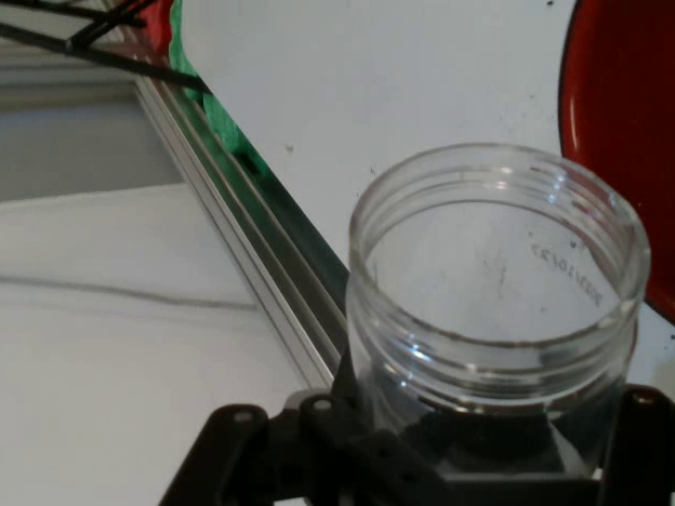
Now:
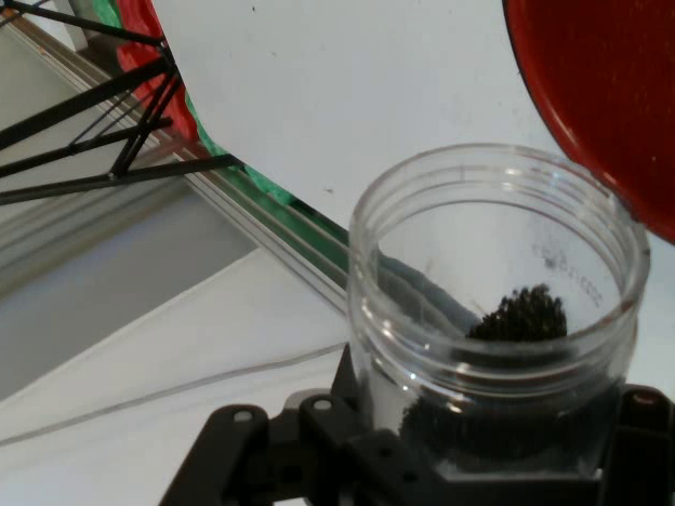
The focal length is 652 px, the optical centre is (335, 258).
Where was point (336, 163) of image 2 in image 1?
[311, 125]
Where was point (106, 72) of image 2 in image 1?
out of view
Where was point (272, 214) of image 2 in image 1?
[212, 156]
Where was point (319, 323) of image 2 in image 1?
[216, 277]
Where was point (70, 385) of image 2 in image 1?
out of view
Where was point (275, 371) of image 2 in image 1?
[155, 304]
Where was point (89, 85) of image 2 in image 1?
out of view
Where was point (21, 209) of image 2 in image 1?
out of view
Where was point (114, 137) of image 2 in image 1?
[79, 12]
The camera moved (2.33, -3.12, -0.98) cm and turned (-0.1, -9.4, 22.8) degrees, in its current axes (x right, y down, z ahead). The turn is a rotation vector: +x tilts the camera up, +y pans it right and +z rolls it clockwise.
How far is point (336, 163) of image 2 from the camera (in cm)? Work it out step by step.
Match in image 1: (311, 125)
Lens distortion: small
With the camera's turn undone = (311, 125) rotated by (0.1, 9.4, -22.8) degrees = (365, 122)
Parallax in y = 122 - 163 = -41 px
Pixels from centre = 122 - 258 = -136 px
Depth = (focal length · move down - pixels from centre · move ahead) / parallax = (652 · (-3.12) - (-136) · (-0.98)) / (-41) = (-2034.24 - 133.28) / (-41) = -2167.52 / (-41) = 52.9 cm
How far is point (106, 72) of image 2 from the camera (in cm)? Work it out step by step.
Match in image 1: out of view, so can't triangulate
Estimated depth ≈ 140.4 cm
